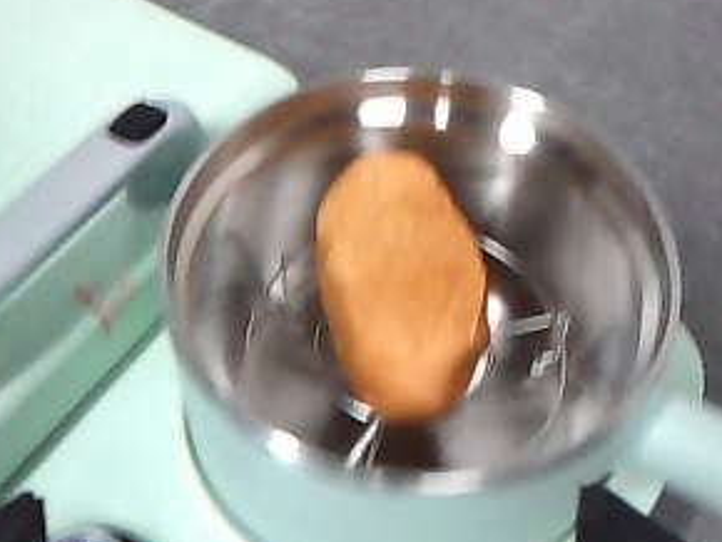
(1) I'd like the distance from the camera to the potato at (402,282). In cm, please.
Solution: About 33.8 centimeters
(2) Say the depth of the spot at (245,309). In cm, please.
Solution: About 37.7 centimeters
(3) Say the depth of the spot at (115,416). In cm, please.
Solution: About 39.9 centimeters
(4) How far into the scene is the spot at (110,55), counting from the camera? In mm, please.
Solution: About 456 millimeters
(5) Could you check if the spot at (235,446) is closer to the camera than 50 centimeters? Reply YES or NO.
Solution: YES
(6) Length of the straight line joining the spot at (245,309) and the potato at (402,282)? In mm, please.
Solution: About 65 millimeters
